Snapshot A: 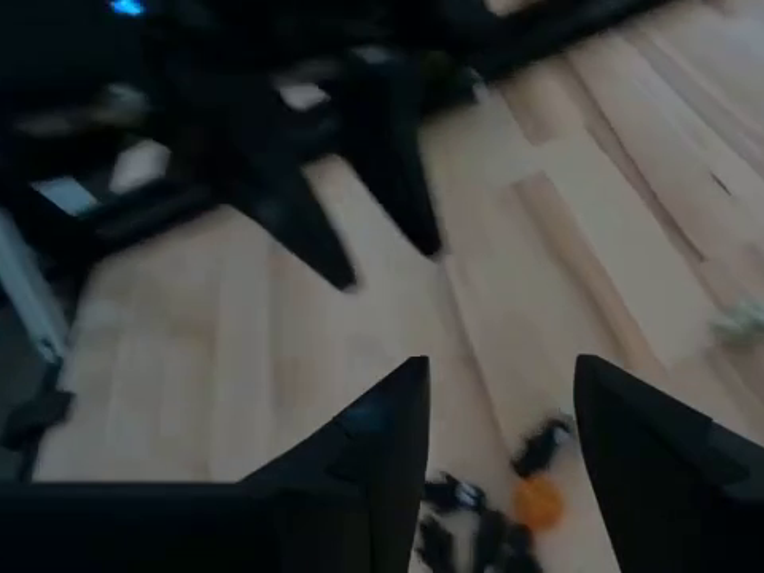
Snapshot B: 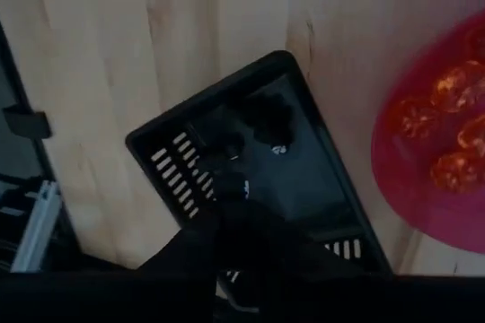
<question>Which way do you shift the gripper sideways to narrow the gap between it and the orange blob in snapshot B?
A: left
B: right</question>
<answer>B: right</answer>
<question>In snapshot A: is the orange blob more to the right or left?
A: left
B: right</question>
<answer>B: right</answer>
